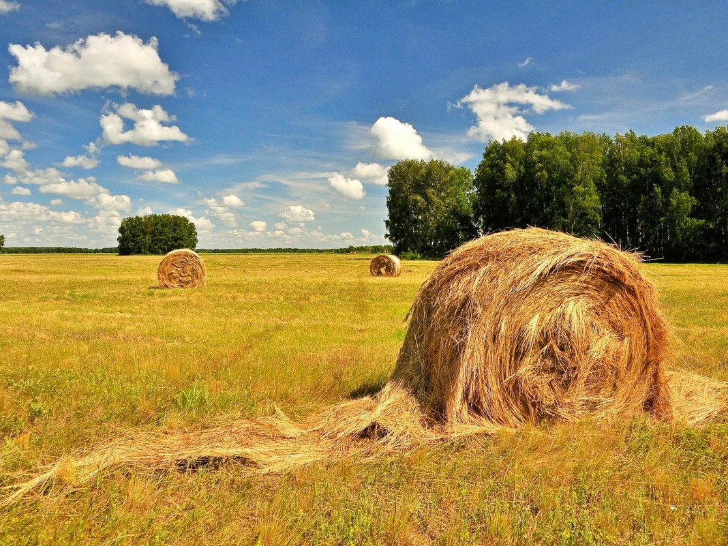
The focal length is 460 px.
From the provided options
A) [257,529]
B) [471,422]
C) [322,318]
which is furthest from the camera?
[322,318]

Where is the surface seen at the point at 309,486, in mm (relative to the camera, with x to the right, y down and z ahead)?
(-423, 1671, 3634)

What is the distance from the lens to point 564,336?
16.8 feet

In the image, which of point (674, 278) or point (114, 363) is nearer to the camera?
point (114, 363)

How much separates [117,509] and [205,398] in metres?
2.12

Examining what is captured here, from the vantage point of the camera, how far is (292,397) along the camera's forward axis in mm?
5722

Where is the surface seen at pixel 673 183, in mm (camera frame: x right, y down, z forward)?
(32965, -9565, 48899)

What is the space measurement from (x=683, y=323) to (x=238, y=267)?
42.5 meters

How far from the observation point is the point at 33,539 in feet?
9.50

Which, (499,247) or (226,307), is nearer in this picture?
(499,247)

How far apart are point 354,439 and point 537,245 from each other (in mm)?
2949

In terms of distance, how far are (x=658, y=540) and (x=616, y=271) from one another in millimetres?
2963

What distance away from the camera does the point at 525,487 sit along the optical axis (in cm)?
361

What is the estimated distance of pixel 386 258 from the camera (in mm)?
32295

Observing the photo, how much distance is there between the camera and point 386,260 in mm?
32358

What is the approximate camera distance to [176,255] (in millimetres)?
23544

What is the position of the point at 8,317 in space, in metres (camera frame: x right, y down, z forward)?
(-8.96, 1.14, 11.80)

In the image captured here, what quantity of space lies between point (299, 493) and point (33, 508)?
1.82 metres

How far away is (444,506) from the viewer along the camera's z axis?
11.2 ft

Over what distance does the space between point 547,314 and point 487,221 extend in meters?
53.2

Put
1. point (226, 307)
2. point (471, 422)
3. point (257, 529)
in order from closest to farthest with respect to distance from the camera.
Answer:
point (257, 529) < point (471, 422) < point (226, 307)

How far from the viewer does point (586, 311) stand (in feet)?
17.1

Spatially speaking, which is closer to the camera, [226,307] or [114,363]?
[114,363]
